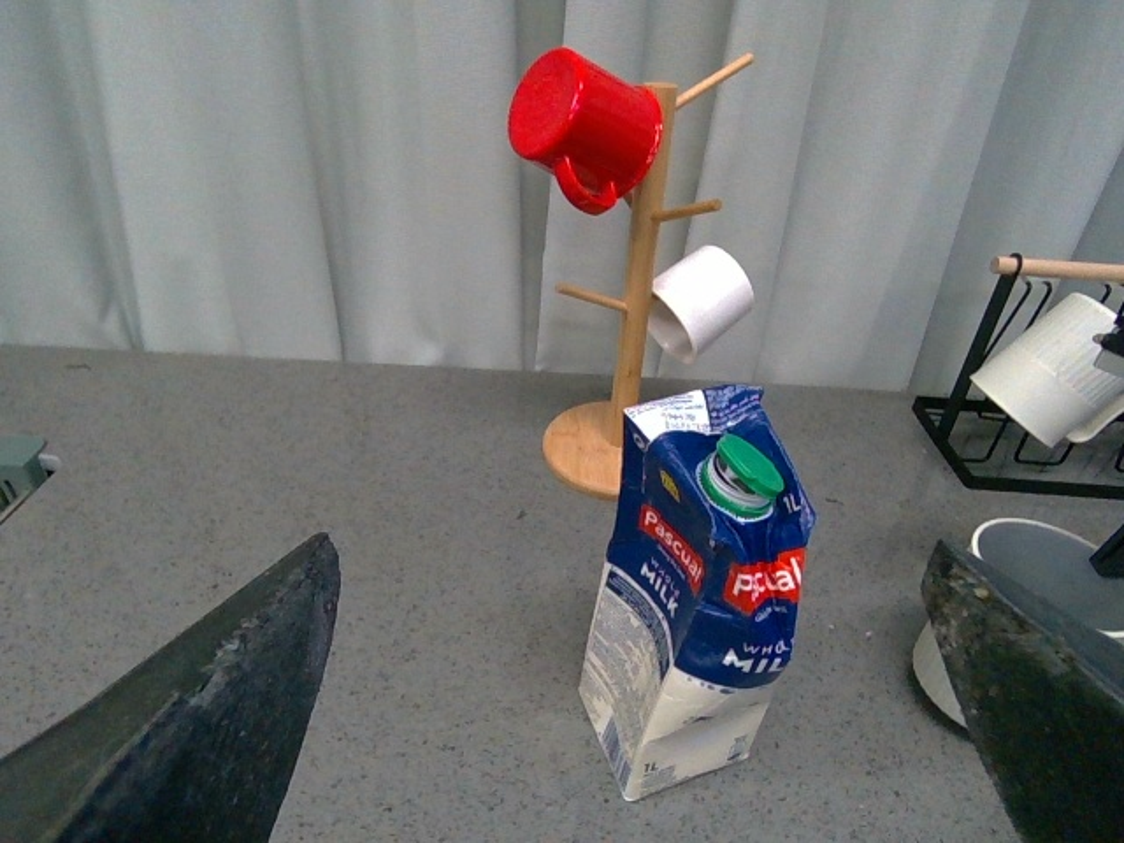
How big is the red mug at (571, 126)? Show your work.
True size ≈ 9.0 cm
Edge pixels: (514, 97), (648, 166)
Size in pixels = √((648 − 514)² + (166 − 97)²) = 151 px
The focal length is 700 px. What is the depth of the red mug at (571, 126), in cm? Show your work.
Depth = focal length × true size ÷ size in pixels = 700 × 9.0 ÷ 151 = 41.7 cm
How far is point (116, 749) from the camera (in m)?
0.061
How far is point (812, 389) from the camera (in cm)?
71.4
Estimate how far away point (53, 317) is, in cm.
68.1
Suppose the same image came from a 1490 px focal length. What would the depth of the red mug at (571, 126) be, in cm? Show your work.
Depth = focal length × true size ÷ size in pixels = 1490 × 9.0 ÷ 151 = 88.8 cm
